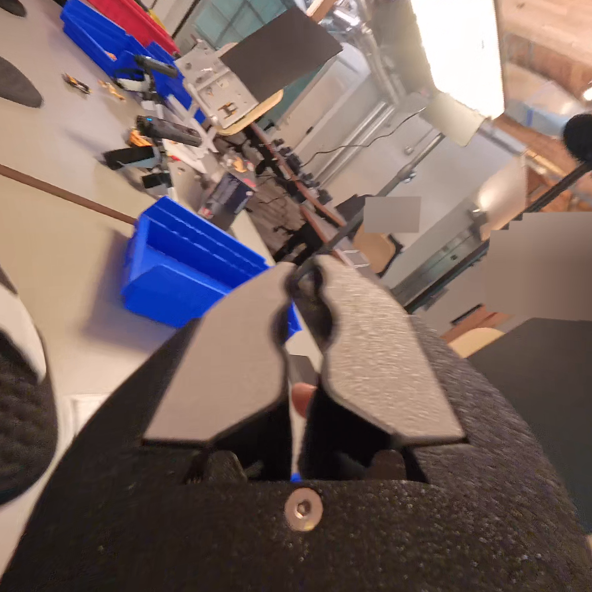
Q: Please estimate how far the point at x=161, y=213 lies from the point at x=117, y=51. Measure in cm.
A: around 114.0 cm
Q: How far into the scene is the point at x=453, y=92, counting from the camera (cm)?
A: around 75.0 cm
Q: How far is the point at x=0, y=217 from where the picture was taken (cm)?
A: around 43.2 cm
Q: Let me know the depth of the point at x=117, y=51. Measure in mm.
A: around 1263 mm
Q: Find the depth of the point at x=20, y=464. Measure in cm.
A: around 27.3 cm
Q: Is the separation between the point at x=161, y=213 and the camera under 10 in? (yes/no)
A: no
